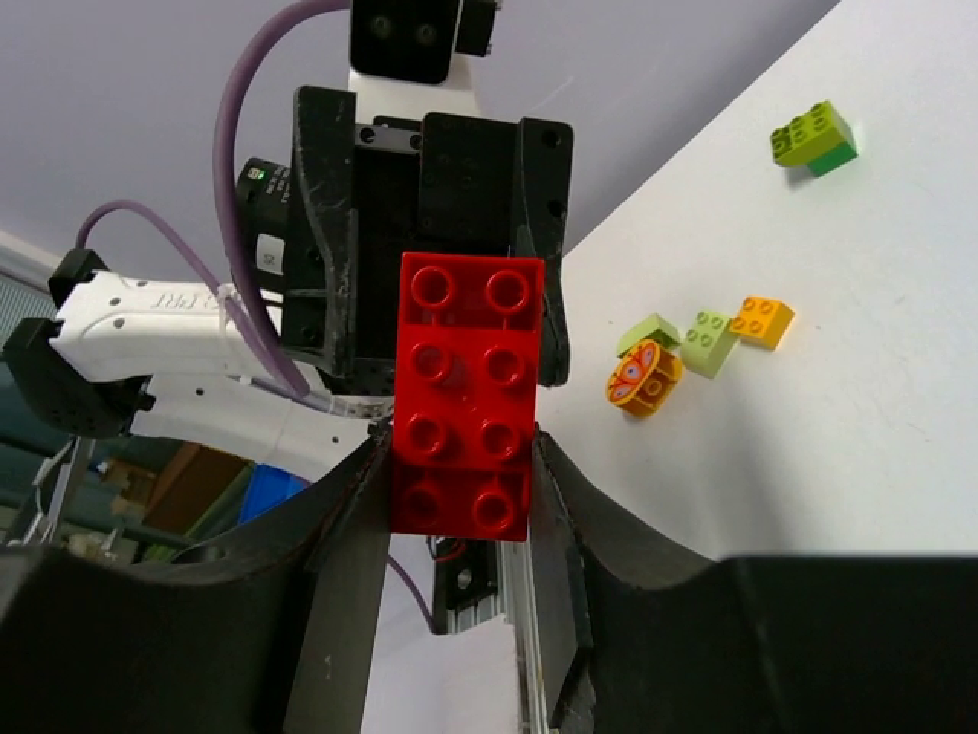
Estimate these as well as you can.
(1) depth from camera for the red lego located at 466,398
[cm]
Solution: about 13.1 centimeters
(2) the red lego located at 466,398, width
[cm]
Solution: about 3.1 centimeters
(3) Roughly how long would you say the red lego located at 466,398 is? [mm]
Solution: about 62 millimeters
